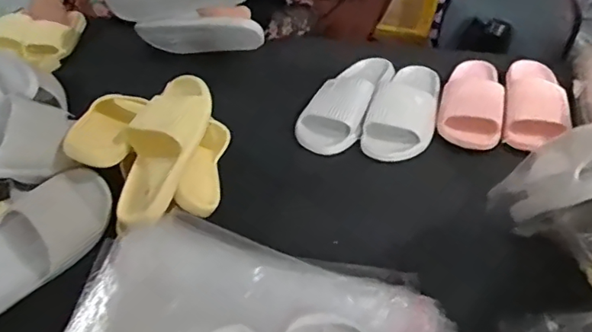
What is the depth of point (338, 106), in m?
0.917
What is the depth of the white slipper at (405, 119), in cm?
91.4
